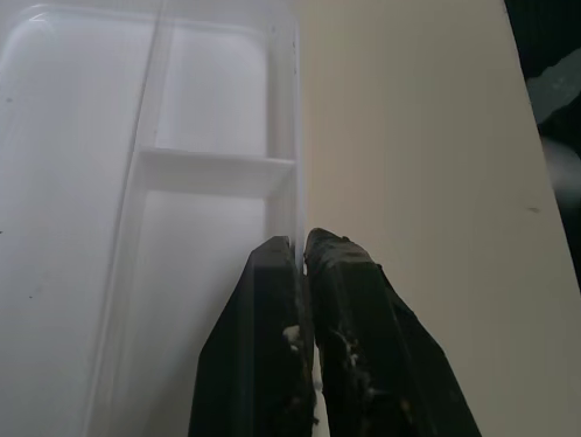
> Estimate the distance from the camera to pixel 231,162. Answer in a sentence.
From the lens, pixel 231,162 is about 12.4 cm away.
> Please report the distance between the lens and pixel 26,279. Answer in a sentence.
Seen from the camera, pixel 26,279 lies at a depth of 10.5 cm.
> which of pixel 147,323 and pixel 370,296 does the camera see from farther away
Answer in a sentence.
Of pixel 147,323 and pixel 370,296, the one with the larger depth is pixel 147,323.
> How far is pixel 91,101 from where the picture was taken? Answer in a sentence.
The scene depth at pixel 91,101 is 13.2 cm.
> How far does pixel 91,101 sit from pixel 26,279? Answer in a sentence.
The distance from pixel 26,279 to pixel 91,101 is 5.6 cm.
